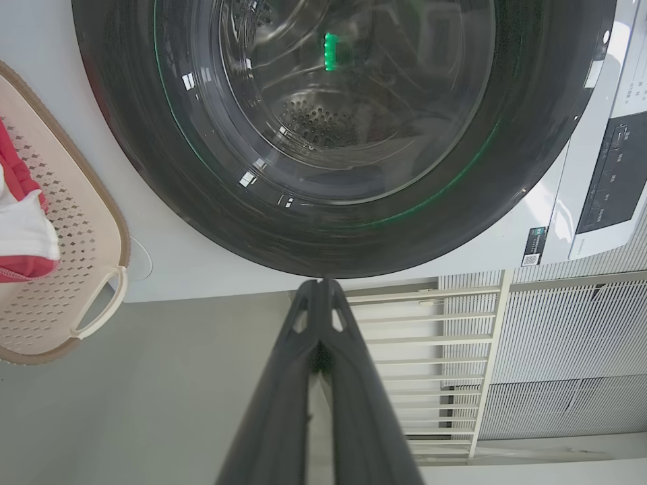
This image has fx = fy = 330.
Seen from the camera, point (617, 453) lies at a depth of 6.7 ft.
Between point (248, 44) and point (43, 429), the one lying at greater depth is point (43, 429).
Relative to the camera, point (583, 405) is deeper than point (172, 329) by 4.7 ft.
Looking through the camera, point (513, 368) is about 6.7 ft away.
